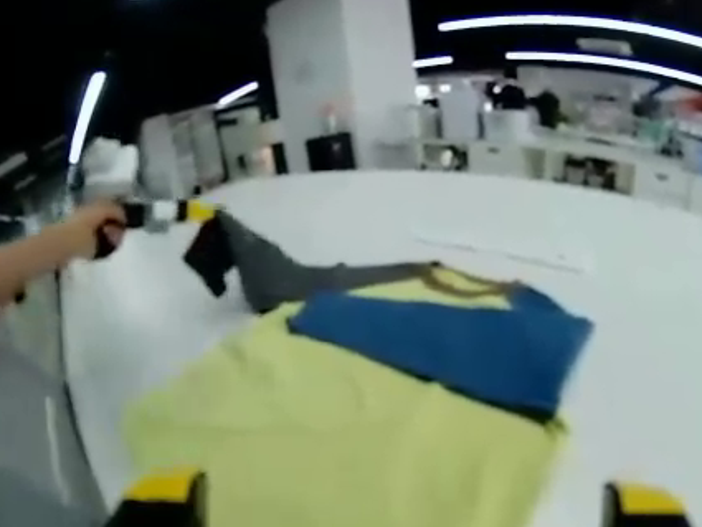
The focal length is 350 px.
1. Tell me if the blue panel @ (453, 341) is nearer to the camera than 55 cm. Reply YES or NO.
YES
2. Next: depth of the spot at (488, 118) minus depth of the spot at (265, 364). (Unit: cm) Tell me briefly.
The spot at (488, 118) is farther by 184.5 cm.
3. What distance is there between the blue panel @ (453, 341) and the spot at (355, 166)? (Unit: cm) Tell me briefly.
roughly 272.6 cm
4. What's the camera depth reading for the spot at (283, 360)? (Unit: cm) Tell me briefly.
Somewhere near 34.0 cm.
